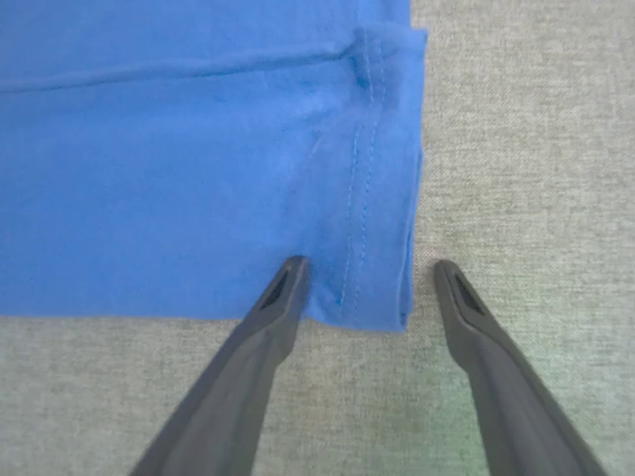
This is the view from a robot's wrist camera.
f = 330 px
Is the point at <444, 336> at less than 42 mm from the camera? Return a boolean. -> False
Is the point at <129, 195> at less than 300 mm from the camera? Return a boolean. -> True
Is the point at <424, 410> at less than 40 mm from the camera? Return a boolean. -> False
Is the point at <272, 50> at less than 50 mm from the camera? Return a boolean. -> False
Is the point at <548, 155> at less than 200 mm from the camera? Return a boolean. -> True
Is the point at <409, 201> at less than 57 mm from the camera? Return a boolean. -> False
